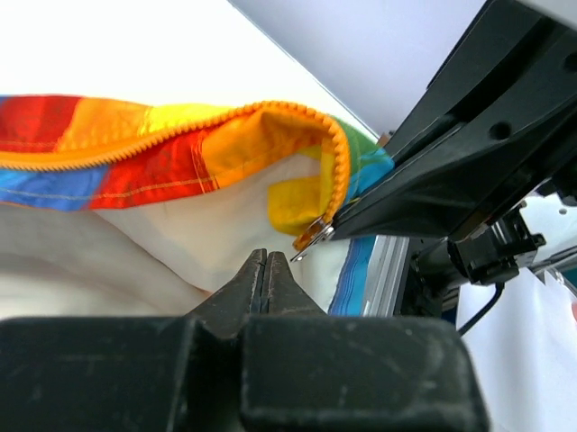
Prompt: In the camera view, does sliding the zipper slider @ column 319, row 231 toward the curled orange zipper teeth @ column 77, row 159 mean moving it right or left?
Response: left

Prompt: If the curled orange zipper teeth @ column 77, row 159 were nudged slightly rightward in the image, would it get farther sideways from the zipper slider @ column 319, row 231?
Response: no

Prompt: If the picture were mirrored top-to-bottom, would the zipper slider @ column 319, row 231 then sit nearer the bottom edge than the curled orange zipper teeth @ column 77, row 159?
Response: no

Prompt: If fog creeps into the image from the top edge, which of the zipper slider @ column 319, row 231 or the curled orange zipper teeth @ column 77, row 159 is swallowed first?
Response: the curled orange zipper teeth

